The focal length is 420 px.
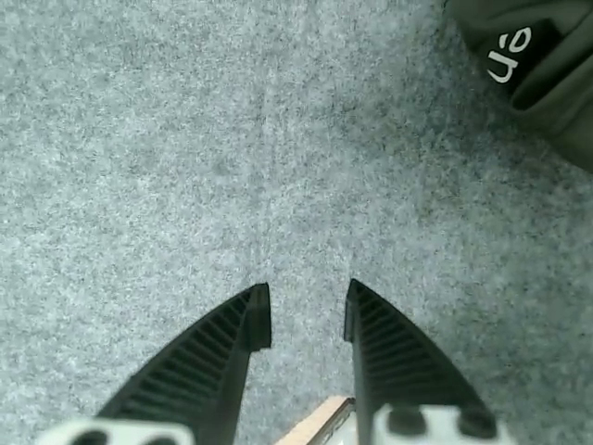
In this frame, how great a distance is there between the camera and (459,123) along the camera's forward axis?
18.7 cm

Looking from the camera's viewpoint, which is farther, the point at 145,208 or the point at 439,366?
the point at 145,208

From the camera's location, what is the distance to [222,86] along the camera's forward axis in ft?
0.63

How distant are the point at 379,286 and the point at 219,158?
9.9cm

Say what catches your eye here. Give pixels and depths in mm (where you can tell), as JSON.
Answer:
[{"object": "olive shirt", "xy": [548, 89]}, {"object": "grey carpet", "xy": [214, 139], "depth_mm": 198}]

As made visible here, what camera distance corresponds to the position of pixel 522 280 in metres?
0.20

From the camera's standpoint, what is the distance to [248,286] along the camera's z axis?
21.2 cm

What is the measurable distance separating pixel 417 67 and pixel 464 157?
4.5cm

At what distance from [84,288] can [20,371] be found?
0.207ft

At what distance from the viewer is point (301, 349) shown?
21.4 cm

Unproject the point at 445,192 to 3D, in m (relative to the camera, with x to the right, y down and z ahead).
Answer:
(0.072, -0.012, 0.194)

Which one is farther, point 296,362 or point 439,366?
point 296,362

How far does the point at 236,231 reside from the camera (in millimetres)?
206

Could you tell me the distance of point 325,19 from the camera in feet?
0.60

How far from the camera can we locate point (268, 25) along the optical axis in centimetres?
18.6

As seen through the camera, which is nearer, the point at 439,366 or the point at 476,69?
the point at 439,366

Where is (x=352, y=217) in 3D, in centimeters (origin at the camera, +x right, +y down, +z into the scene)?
(3.1, 0.0, 20.0)

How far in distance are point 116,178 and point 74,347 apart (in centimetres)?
9.5
